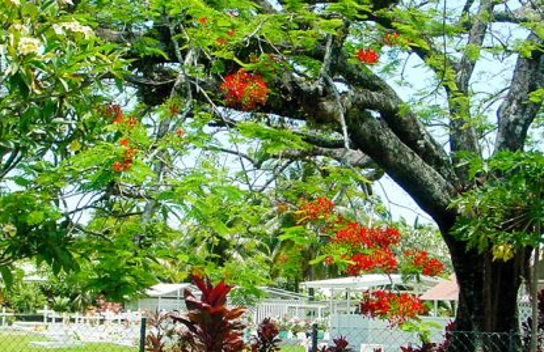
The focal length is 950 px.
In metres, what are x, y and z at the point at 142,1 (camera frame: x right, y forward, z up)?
(-1.43, 10.53, 1.91)

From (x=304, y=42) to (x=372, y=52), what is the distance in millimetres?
902

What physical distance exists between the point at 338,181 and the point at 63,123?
3.80m

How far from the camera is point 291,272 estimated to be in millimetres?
11969

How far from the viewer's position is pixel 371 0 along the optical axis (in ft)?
38.5

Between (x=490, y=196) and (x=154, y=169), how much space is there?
158 inches

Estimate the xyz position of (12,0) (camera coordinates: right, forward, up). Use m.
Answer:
(-2.15, 7.95, 1.46)

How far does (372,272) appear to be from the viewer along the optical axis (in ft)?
35.6

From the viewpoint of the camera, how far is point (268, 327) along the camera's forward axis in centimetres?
1606

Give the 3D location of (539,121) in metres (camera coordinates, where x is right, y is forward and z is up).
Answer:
(4.32, 15.42, 0.89)

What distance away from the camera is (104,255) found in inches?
355

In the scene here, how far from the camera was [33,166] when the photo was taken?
29.5 ft

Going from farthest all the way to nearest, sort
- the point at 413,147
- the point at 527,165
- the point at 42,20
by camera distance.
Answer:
1. the point at 413,147
2. the point at 527,165
3. the point at 42,20

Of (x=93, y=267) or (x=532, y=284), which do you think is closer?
(x=93, y=267)

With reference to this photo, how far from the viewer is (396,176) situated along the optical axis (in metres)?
12.8

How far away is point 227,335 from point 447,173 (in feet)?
21.3

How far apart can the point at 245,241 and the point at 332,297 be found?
19286 millimetres

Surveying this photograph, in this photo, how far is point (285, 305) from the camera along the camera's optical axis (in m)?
33.3

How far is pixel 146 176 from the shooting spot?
872 centimetres

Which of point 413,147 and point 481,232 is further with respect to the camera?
point 413,147

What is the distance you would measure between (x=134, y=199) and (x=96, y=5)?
260 cm

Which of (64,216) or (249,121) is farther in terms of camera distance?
(249,121)

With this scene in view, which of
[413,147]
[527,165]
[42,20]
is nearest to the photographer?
[42,20]
